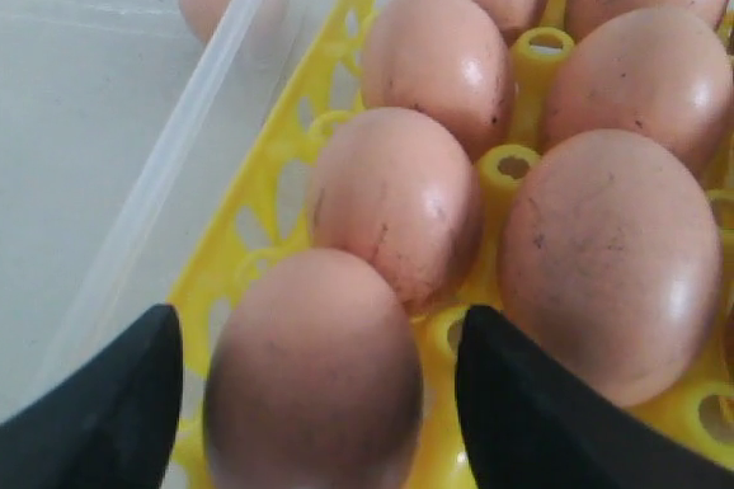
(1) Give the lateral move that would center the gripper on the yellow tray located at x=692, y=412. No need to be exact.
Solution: It comes to 3 in right.
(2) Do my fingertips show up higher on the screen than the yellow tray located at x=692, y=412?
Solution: Yes.
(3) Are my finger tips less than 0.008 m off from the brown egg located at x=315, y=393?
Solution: no
